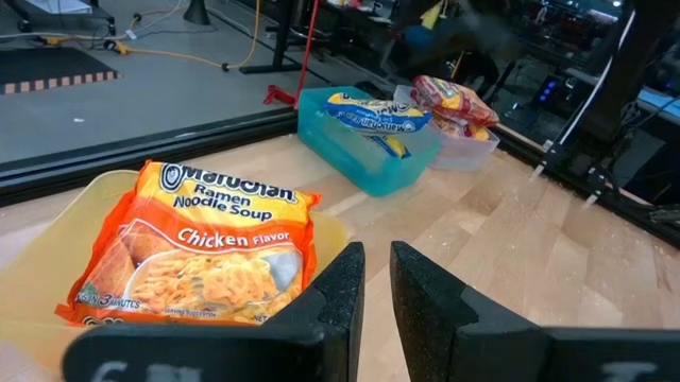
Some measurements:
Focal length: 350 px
To centre the yellow bin @ 38,277 in the photo, should the camera be panned left or right? -> left
If the yellow bin @ 38,277 were pushed to the right in the image, would it end up nearer the photo's centre? -> yes
